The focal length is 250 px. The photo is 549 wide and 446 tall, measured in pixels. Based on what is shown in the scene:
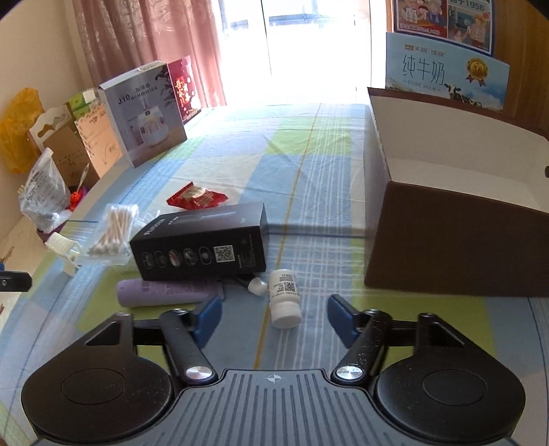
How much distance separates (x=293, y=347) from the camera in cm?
20.3

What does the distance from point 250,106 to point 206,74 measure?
3.156 ft

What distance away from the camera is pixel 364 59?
4.080ft

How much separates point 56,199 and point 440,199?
1.294 metres

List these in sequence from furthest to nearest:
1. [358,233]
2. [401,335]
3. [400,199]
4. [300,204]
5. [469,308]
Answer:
1. [300,204]
2. [358,233]
3. [469,308]
4. [400,199]
5. [401,335]

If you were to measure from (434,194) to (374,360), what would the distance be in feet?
0.405

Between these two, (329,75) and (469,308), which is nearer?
(469,308)

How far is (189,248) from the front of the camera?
221mm

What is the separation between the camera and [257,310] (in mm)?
232

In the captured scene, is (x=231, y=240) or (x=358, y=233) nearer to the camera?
(x=231, y=240)

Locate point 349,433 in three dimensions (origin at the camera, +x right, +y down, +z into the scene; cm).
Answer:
(1.5, 3.9, 3.8)

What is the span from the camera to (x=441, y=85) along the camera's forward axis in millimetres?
380

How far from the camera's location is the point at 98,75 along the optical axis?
4.136 ft

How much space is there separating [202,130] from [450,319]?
58.4cm

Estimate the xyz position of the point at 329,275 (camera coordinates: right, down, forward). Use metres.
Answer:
(0.055, 0.038, 0.251)

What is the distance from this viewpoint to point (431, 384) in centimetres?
4.7

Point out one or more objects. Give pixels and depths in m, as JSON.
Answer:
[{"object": "small white bottle", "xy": [284, 298], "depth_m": 0.209}, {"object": "black box", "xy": [202, 245], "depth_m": 0.220}, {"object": "open brown cardboard box", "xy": [456, 240], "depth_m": 0.159}, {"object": "milk carton", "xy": [446, 72], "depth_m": 0.351}]

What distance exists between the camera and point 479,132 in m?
0.280
